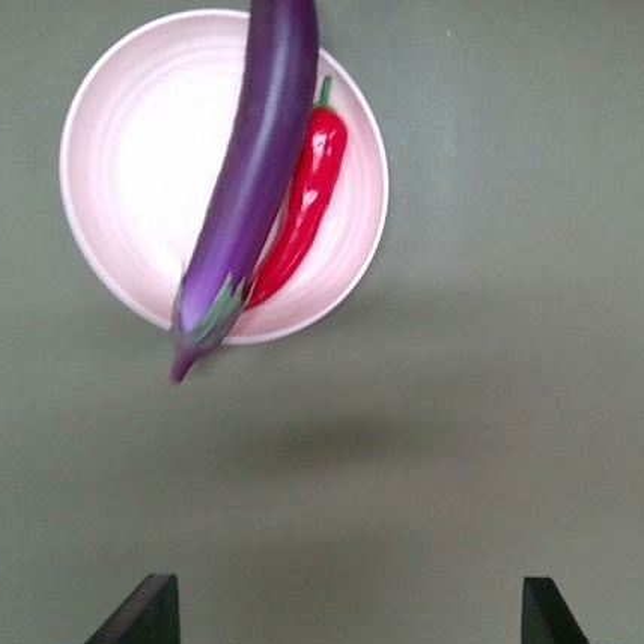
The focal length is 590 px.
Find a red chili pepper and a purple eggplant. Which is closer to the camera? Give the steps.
Red chili pepper: pixel (301, 206), depth ≈ 36.8 cm
Purple eggplant: pixel (255, 179), depth ≈ 32.7 cm
Compare the depths: 32.7 < 36.8
Answer: purple eggplant
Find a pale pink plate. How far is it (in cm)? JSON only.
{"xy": [146, 166], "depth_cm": 36.6}
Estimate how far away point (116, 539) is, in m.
0.43
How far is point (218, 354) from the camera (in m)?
0.41
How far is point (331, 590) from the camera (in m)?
0.46
